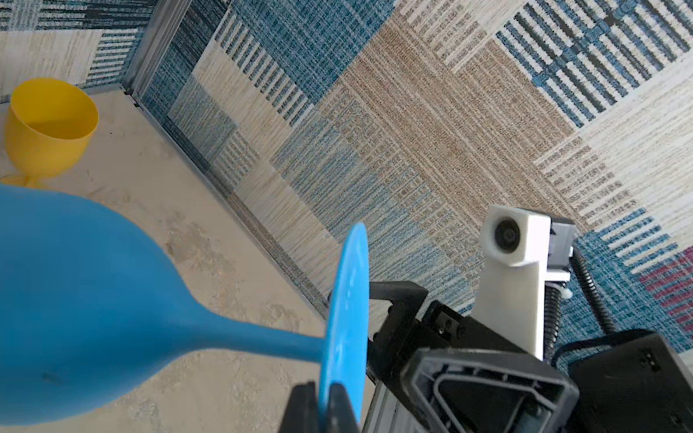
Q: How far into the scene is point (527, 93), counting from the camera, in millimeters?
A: 532 millimeters
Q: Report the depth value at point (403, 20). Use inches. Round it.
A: 21 inches
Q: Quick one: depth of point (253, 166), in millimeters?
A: 740 millimeters
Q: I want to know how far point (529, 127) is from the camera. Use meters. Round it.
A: 0.55 meters
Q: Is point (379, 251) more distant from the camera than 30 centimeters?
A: yes
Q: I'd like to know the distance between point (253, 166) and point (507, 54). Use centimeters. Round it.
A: 47 centimeters
